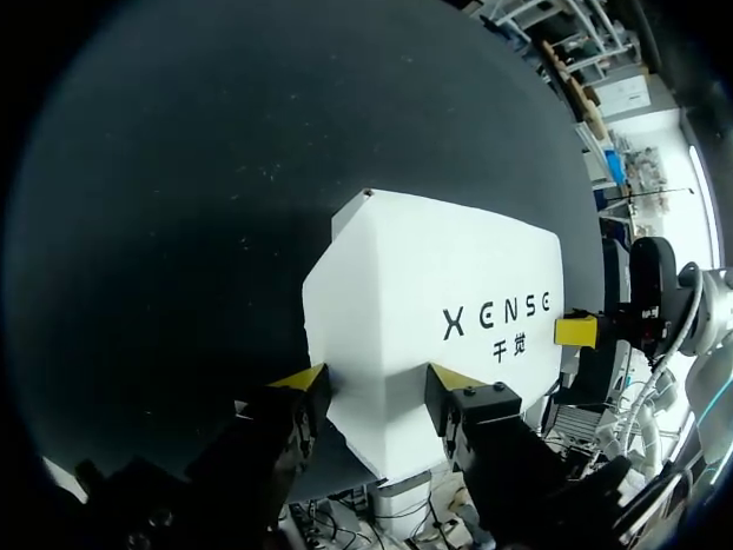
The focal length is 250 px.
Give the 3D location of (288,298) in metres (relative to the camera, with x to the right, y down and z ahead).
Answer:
(-0.040, 0.012, 0.123)

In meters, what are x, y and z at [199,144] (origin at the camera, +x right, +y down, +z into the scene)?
(-0.095, -0.074, 0.103)

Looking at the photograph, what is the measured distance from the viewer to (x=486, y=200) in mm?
193

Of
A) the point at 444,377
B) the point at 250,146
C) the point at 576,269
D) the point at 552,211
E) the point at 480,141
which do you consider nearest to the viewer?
the point at 444,377

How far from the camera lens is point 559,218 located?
272mm

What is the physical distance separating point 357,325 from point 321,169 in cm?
9.1

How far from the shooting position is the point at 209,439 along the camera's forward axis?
0.313 ft

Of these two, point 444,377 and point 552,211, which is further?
point 552,211

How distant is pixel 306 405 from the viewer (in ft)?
0.265

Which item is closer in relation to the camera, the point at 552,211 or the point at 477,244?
the point at 477,244

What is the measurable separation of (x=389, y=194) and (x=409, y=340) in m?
0.067

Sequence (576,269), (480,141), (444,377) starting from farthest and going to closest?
(576,269) → (480,141) → (444,377)

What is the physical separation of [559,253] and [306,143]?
0.234 meters

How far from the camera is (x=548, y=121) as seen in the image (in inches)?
12.55

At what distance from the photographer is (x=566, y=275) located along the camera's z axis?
27.2 cm

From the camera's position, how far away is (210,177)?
10.7 centimetres

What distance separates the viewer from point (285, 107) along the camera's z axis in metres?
0.125

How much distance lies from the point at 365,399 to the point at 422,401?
2.9 centimetres

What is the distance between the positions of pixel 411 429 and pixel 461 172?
0.618 feet

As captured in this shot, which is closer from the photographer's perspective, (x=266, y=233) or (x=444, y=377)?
(x=444, y=377)

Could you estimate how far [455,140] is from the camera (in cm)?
18.3

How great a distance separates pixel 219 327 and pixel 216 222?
0.053 meters

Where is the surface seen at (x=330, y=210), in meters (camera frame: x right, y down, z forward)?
(-0.020, -0.036, 0.135)
